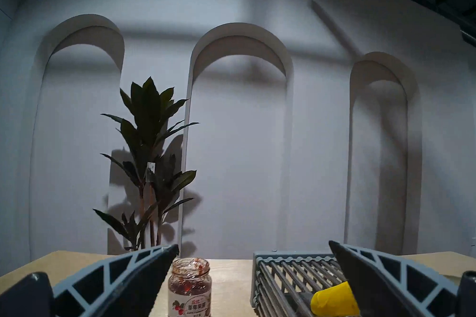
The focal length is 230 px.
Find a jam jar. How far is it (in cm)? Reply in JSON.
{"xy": [189, 280], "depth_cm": 28.0}
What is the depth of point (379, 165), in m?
2.138
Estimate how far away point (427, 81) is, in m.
2.040
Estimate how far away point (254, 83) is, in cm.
191.3
